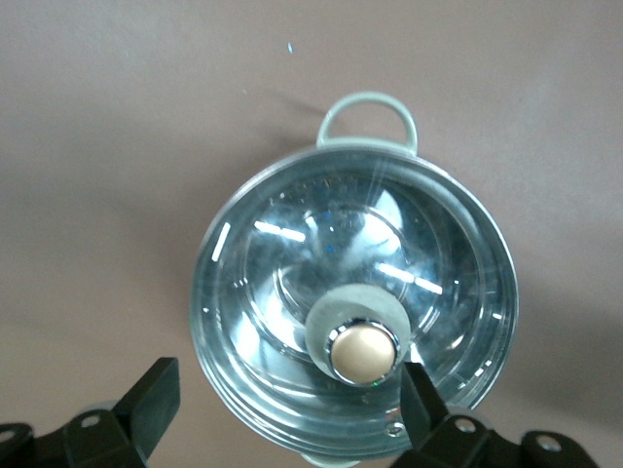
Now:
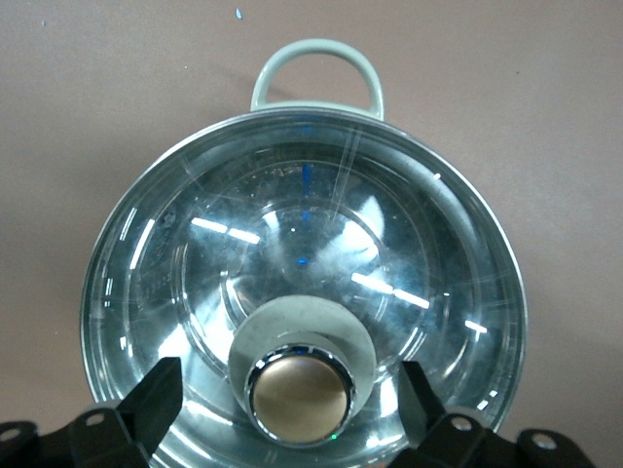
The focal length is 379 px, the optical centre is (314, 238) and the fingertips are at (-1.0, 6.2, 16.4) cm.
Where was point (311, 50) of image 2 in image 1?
[365, 102]
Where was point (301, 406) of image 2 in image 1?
[364, 358]
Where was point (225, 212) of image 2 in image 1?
[278, 216]
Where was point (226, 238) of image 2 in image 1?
[281, 235]
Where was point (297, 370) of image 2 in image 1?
[361, 335]
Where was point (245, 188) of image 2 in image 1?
[296, 196]
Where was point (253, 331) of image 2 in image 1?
[324, 309]
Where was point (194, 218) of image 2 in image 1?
[255, 222]
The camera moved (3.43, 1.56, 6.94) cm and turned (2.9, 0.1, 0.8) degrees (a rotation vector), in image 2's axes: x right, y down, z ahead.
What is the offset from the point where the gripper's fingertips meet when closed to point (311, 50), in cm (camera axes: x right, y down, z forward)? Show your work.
Same point in image 1: (365, 102)
Lens distortion: small
Without the rotation = (365, 102) rotated by (-2.9, -0.1, -0.8) degrees = (362, 123)
Disparity in y = 123 - 50 = 73 px
Pixels from centre = 123 - 238 = -115 px
Depth = (focal length * move down - pixels from centre * move ahead) / disparity = (379 * 1.56 - (-115) * 6.94) / 73 = (591.24 - (-798.1)) / 73 = 1389.34 / 73 = 19.0 cm
Right of the camera = (x - centre x) * depth / focal length = (311 - 314) * 19.0 / 379 = -0.2 cm
Down from the camera = (y - centre y) * depth / focal length = (50 - 238) * 19.0 / 379 = -9.4 cm
From the fingertips = (right, down, depth) - fingertips = (-0.2, -9.4, 19.0) - (-1.0, 6.2, 16.4) = (0.8, -15.6, 2.6) cm
Would closing now pinch that exact spot? no
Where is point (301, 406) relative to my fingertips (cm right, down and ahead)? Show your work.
Same point in image 1: (364, 358)
Lens distortion: small
Without the rotation = (364, 358) rotated by (-2.9, -0.1, -0.8) degrees = (366, 379)
Disparity in x = 366 - 301 = 65 px
Pixels from centre = 366 - 314 = 52 px
Depth = (focal length * move right - pixels from centre * move ahead) / disparity = (379 * 3.43 - 52 * 6.94) / 65 = (1299.97 - 360.88) / 65 = 939.09 / 65 = 14.4 cm
Right of the camera = (x - centre x) * depth / focal length = (301 - 314) * 14.4 / 379 = -0.5 cm
Down from the camera = (y - centre y) * depth / focal length = (406 - 238) * 14.4 / 379 = 6.4 cm
From the fingertips = (right, down, depth) - fingertips = (-0.5, 6.4, 14.4) - (-1.0, 6.2, 16.4) = (0.5, 0.2, -2.0) cm
Would closing now pinch that exact spot? yes
